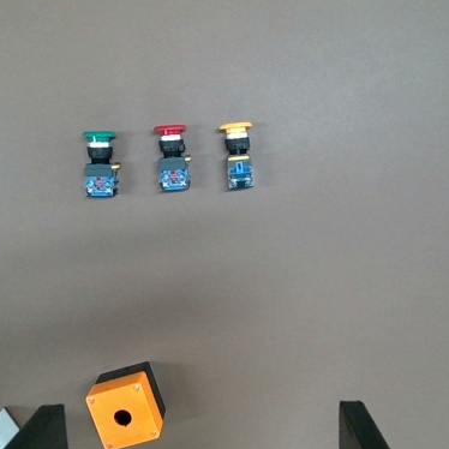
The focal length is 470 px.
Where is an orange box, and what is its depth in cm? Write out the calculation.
Position in the image: (124, 407)
Edges: (116, 377), (135, 444)
Size in the image = sqrt((135 - 116)**2 + (444 - 377)**2) = 70 px
Actual size ~ 8.6 cm
Distance = focal length * actual size / size in the image = 470 * 8.6 / 70 = 57.7 cm
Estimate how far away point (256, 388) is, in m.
0.630
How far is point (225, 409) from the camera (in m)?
0.635
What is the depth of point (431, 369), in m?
0.624
